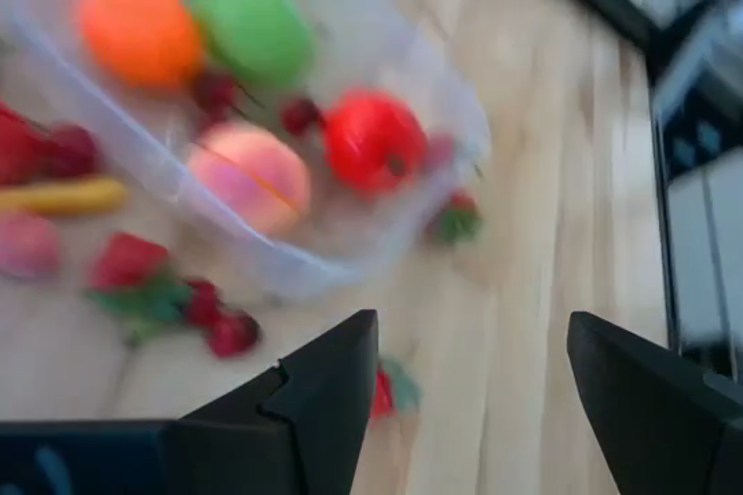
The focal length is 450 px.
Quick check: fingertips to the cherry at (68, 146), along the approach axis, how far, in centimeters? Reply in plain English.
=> The cherry at (68, 146) lies ahead of the gripper tips, along the gripper axis, by 9.7 cm.
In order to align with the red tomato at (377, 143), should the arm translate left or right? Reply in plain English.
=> The red tomato at (377, 143) is positioned to the gripper's left.
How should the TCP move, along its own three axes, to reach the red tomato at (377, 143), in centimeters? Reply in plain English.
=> In the end effector's own frame, reaching the red tomato at (377, 143) takes a move of 4.2 cm to the left, 2.8 cm up and 15.4 cm forward.
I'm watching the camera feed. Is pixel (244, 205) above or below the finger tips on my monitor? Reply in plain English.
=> In the picture, pixel (244, 205) is above the finger tips.
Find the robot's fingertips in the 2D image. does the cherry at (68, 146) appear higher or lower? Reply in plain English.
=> In the 2D image, the cherry at (68, 146) appears higher than the robot's fingertips.
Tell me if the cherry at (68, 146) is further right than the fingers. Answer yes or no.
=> no
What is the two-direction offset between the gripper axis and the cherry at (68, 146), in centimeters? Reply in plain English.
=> The alignment correction needed for the cherry at (68, 146) in the end effector's frame is 16.9 cm to the left and 3.3 cm up.
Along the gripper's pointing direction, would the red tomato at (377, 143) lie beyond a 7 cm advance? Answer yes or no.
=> yes
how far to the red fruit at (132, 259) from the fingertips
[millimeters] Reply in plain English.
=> The red fruit at (132, 259) is located 153 mm from the end effector's fingertips.
